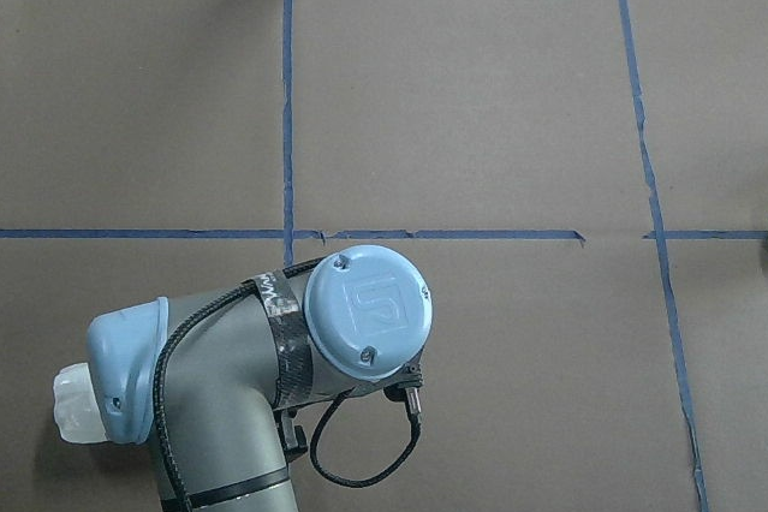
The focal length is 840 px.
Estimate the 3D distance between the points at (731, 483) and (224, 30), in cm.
73.5
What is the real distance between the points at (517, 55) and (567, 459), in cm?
47.7
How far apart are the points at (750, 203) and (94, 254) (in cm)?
71.1
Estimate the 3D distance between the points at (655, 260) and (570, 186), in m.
0.121
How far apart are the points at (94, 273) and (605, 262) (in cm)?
54.0
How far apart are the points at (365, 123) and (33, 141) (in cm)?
37.2
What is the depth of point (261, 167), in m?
0.929
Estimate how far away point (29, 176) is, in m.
0.927
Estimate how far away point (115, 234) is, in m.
0.896
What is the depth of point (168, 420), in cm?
45.8
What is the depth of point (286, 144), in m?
0.936
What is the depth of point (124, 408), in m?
0.450
